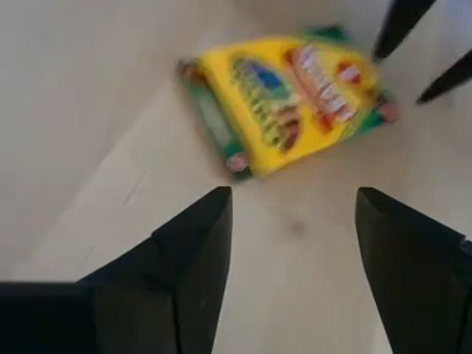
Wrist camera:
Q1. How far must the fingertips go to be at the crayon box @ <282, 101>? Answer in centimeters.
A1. Around 9.8 centimeters

